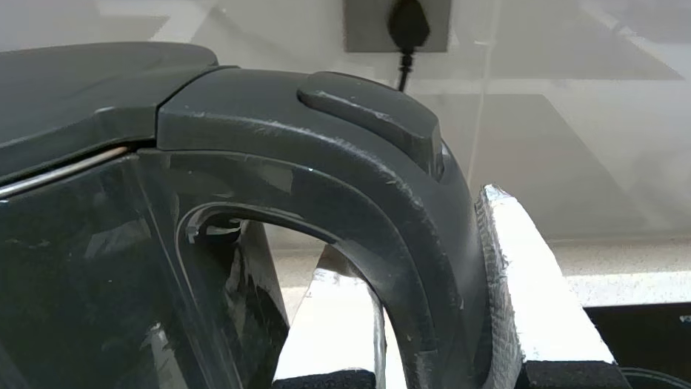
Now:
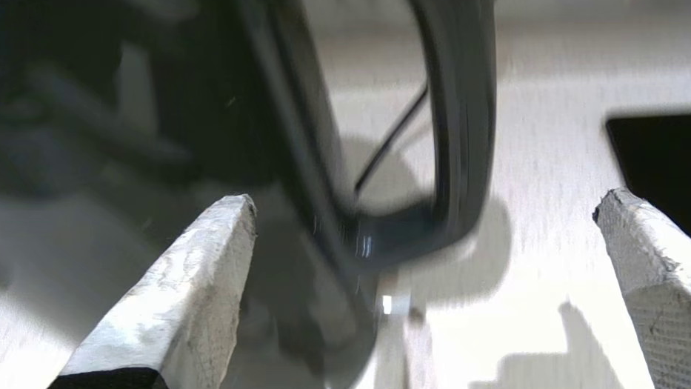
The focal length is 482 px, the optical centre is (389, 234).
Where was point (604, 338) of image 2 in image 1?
out of view
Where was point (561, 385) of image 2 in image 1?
out of view
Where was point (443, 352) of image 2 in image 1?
out of view
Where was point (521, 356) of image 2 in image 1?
out of view
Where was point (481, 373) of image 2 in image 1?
out of view
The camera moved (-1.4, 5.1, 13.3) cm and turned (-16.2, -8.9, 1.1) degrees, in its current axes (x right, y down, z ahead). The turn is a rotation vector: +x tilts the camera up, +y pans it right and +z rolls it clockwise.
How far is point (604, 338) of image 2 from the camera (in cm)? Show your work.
In image 1: out of view, so can't triangulate
Depth ≈ 27.4 cm
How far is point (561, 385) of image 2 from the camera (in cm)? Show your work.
In image 1: out of view, so can't triangulate
Depth ≈ 26.2 cm
